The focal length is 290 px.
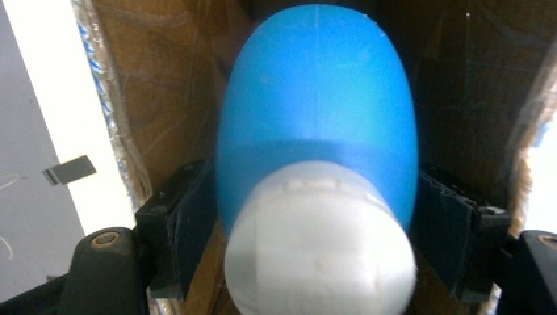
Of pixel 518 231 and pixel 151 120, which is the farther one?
pixel 151 120

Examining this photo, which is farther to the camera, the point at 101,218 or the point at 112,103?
the point at 101,218

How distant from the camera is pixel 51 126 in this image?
28.1 cm

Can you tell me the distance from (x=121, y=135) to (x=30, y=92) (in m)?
1.22

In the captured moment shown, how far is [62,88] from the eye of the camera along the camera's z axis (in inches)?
10.36

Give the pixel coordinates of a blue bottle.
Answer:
(315, 99)

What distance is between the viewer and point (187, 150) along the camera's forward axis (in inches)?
3.74

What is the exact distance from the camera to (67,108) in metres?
0.27

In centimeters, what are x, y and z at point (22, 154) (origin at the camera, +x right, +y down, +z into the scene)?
(-96.1, -1.4, 106.2)

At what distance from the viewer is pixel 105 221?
316mm

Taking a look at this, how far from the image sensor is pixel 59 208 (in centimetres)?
113.6

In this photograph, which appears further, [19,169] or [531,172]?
[19,169]

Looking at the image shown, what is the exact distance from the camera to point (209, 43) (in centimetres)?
12.6

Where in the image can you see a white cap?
(322, 242)

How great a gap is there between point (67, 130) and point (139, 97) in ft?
0.87

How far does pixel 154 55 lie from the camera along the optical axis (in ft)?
0.28

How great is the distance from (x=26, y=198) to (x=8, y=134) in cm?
26.9

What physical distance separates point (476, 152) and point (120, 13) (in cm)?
10.2

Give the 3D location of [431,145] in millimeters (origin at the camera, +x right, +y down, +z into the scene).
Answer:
(58, -5, 108)
